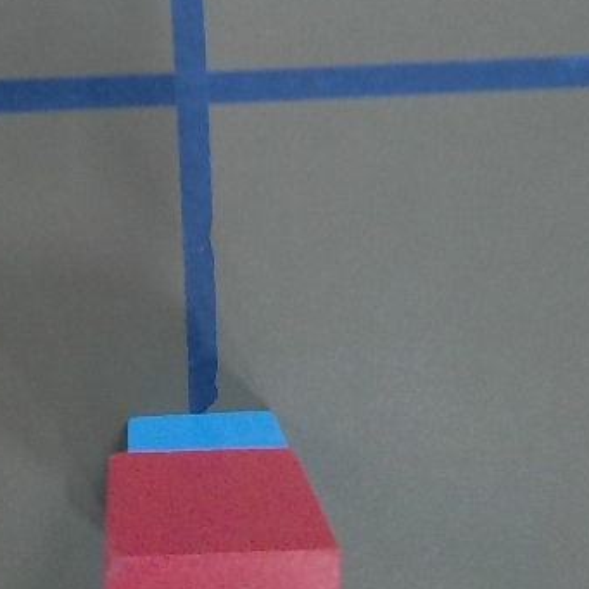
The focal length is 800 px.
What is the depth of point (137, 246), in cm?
25.8
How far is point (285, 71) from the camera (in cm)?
25.5
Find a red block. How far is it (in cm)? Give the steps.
Location: (228, 522)
Endpoints: (107, 522), (327, 522)
Apparent size = 327 - 107 = 220 px
Real size ~ 5.0 cm
Distance from the camera = focal length * real size / apparent size = 800 * 5.0 / 220 = 18.2 cm
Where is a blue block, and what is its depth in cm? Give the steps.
Location: (225, 430)
Endpoints: (128, 434), (280, 429)
Apparent size = sqrt((280 - 128)**2 + (434 - 429)**2) = 152 px
Real size ~ 4.8 cm
Distance from the camera = focal length * real size / apparent size = 800 * 4.8 / 152 = 25.3 cm
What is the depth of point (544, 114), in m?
0.264
